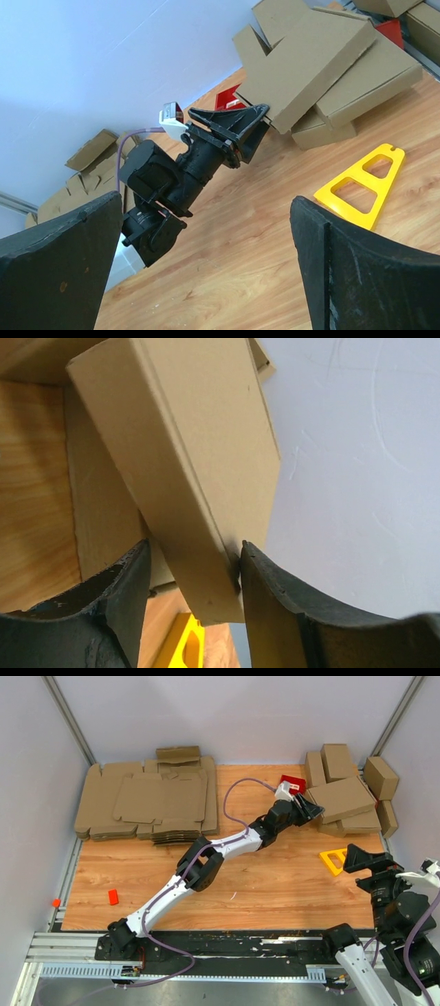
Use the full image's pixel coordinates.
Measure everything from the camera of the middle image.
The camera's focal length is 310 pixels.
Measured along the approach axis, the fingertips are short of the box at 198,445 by 0.02 m.
